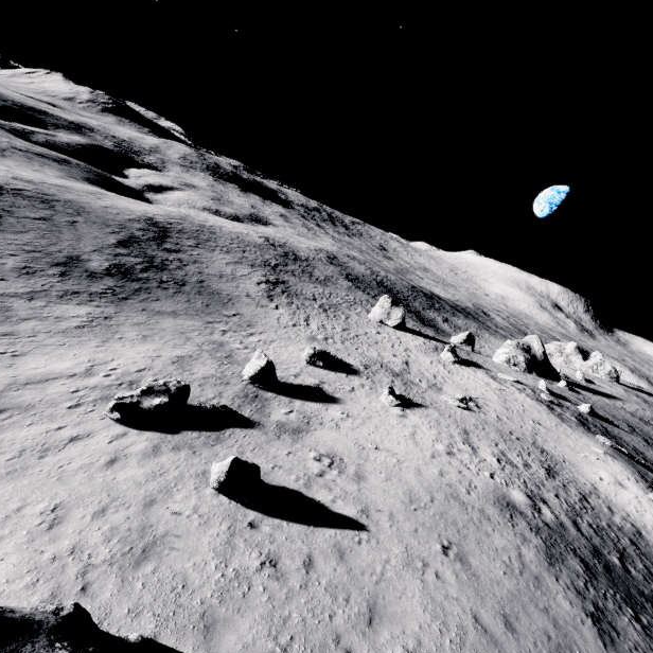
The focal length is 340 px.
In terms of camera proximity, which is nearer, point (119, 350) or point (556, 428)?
point (119, 350)

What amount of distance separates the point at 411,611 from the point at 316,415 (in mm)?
11895

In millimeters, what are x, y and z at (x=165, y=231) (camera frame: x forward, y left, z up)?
(54045, 25437, 15001)

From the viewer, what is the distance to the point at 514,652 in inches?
341

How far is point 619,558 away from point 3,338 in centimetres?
3222

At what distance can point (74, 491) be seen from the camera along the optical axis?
998 cm

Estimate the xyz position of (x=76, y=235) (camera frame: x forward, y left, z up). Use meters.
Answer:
(38.47, 28.09, 10.17)

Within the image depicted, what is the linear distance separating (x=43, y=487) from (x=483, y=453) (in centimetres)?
2143

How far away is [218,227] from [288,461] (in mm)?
67389

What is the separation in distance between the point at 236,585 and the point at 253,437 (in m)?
7.66

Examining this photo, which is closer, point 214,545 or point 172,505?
point 214,545

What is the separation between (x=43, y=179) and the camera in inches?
2293

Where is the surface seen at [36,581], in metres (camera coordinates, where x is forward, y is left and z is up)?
(7.29, 6.18, -5.44)

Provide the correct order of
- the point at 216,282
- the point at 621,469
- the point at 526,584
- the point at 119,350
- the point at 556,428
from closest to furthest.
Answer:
1. the point at 526,584
2. the point at 119,350
3. the point at 621,469
4. the point at 556,428
5. the point at 216,282

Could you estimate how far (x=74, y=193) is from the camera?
174ft

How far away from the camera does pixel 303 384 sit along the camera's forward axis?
25.0 meters

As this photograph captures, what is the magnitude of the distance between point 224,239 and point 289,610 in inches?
2531

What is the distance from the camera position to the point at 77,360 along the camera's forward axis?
18664mm

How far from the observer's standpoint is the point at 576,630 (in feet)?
33.2

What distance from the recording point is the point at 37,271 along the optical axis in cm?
2851

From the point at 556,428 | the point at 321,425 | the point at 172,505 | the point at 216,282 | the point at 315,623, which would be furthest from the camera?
the point at 216,282

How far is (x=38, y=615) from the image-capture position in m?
4.81

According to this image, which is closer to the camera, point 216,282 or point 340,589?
point 340,589
